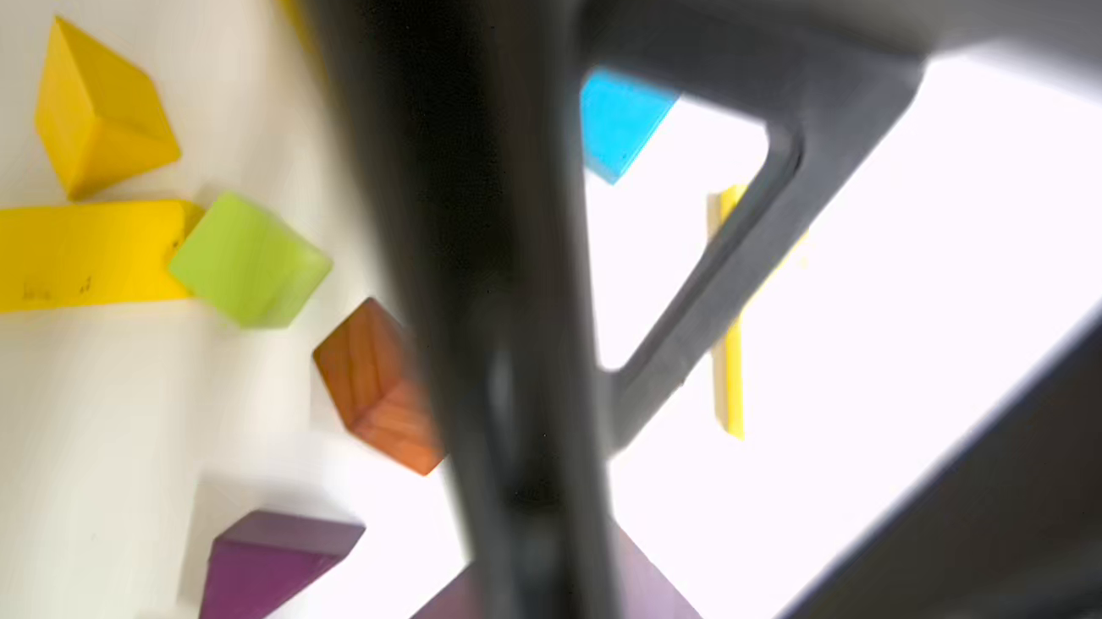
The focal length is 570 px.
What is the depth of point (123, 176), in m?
0.190
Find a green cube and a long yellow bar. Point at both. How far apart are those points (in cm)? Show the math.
Green cube: at (246, 265), depth: about 17.5 cm
Long yellow bar: at (37, 257), depth: about 18.2 cm
Offset in the image plane: about 7.1 cm
Depth offset = 18.2 - 17.5 = 0.7 cm
Total distance = sqrt(offset in the image plane^2 + depth offset^2) = sqrt(7.1^2 + 0.7^2) = 7.1 cm
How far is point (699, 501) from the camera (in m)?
0.221
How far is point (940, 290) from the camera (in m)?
0.229
